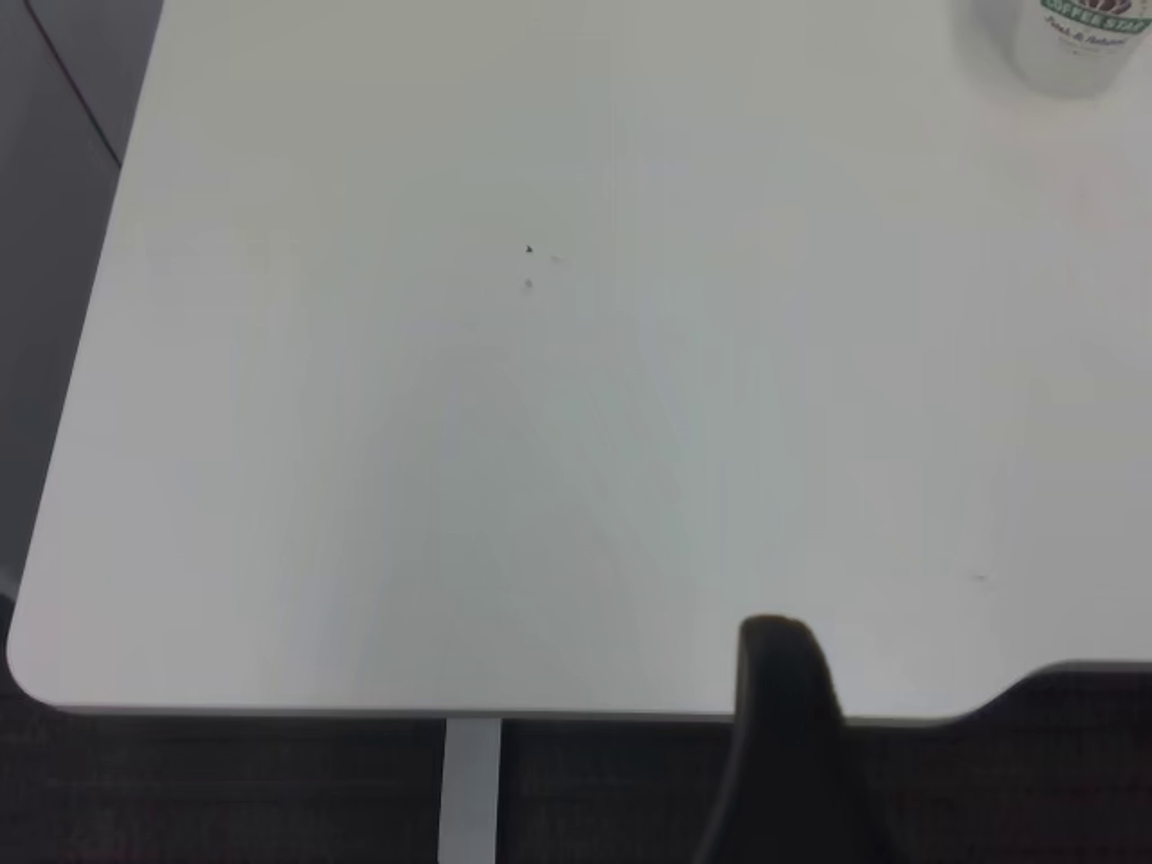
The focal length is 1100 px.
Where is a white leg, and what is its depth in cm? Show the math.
Position in the image: (474, 792)
Edge pixels: (442, 790), (497, 792)
Size in the image = √((497 - 442)² + (792 - 790)²) = 55 px
Physical size ≈ 6.1 cm
Depth = focal length · physical size / size in the image = 1100 · 6.1 / 55 = 122.0 cm
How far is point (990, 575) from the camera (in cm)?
49.2
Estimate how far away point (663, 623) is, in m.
0.483
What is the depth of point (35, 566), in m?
0.499
